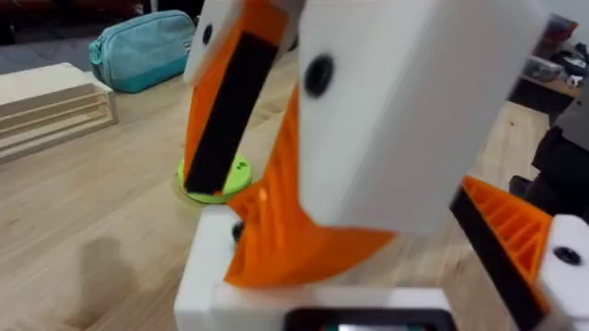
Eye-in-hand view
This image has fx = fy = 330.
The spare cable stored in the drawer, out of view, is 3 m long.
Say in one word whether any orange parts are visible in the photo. Yes
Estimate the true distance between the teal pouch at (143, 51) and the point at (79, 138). About 7.7 inches.
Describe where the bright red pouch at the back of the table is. The pouch at the back of the table is teal rather than red, and it is toward the upper left.
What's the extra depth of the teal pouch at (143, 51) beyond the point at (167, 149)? About 4.0 inches.
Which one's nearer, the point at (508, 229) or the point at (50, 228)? The point at (508, 229).
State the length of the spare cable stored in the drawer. 3 m
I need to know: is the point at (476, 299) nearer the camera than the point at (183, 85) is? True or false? True.
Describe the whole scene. White and orange gripper parts with black strips fill much of the view above a light wood-look table. Behind them are a round lime-green object, a zippered pouch and a pale slatted wooden item on the left. A white object with a dark panel sits at the bottom, and there is dark clutter in the background on the right.
